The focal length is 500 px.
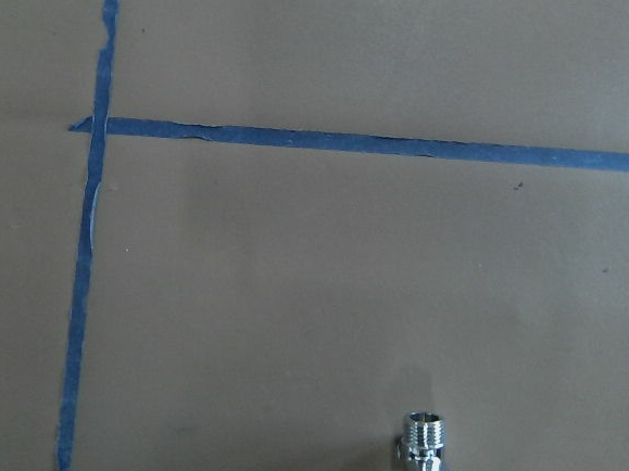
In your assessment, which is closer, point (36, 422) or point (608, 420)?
point (608, 420)

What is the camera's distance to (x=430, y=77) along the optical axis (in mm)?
284

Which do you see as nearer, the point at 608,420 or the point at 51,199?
the point at 608,420

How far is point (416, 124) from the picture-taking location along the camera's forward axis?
284 mm

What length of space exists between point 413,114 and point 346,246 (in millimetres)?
85

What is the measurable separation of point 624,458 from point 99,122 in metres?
0.351

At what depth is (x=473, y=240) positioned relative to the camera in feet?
0.921

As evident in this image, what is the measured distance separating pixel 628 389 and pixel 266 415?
20.0cm

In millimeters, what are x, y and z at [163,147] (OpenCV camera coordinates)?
(-88, -52, 293)

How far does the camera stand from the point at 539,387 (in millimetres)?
277

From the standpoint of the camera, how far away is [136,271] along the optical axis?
29.3 cm

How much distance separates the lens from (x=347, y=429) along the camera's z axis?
0.930ft

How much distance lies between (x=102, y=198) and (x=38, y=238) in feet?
0.149

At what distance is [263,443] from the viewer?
28.6 cm

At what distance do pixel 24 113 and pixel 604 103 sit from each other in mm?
336

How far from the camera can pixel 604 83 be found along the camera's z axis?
0.278 meters

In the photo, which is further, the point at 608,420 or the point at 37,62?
the point at 37,62

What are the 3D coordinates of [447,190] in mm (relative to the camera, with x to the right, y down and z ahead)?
(75, -25, 282)

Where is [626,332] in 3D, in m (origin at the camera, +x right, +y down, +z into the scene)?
(0.171, 0.053, 0.275)

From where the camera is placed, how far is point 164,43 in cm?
29.4

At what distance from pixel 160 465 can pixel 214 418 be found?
41 millimetres
